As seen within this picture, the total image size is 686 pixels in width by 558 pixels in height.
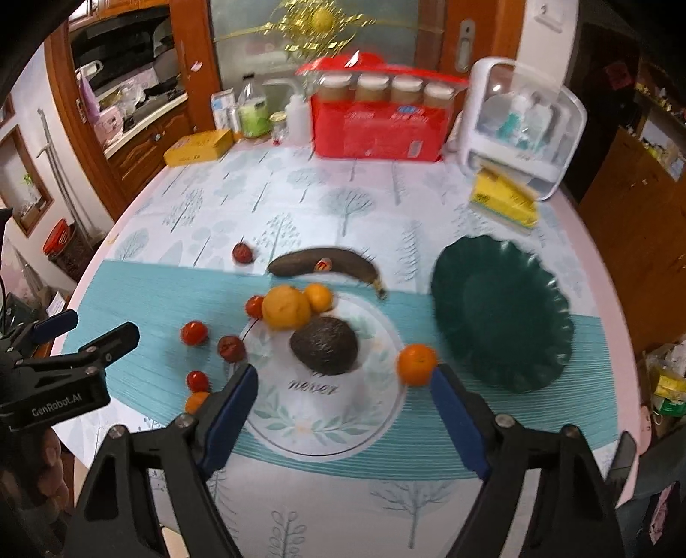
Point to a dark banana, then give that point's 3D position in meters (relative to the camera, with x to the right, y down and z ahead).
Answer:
(330, 266), at (-0.017, -0.036, 0.327)

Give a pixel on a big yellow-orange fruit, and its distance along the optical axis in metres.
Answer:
(286, 307), 0.267 metres

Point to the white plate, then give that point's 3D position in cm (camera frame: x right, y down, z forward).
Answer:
[373, 412], at (3.1, 12.2, 25.3)

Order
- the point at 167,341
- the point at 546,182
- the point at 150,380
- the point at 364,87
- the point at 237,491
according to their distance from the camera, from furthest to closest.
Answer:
the point at 546,182 → the point at 364,87 → the point at 167,341 → the point at 150,380 → the point at 237,491

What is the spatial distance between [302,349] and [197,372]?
128 millimetres

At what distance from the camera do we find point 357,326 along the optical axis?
1.002 ft

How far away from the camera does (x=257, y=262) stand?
356 mm

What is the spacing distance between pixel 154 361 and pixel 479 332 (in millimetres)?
423

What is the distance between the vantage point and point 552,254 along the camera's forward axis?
0.38 metres

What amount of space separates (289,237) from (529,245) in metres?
0.42

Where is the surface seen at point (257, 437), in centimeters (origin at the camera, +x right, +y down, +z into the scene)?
(-9.1, 14.9, 23.5)

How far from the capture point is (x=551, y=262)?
369 millimetres

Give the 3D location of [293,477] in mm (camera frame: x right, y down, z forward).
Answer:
(-51, 183, 214)

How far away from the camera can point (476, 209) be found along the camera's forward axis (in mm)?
421

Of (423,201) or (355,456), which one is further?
(423,201)

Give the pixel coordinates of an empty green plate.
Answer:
[502,313]

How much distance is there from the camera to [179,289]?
0.33 m

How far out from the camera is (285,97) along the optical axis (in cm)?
49.2

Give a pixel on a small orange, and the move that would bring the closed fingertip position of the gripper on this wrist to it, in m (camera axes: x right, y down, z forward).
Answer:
[318, 296], offset (-0.030, -0.035, 0.168)

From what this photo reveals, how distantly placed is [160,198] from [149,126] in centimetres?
116.4

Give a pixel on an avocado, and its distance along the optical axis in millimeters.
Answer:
(325,346), 242 millimeters

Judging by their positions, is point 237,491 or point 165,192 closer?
point 237,491

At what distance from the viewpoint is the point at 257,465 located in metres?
0.22
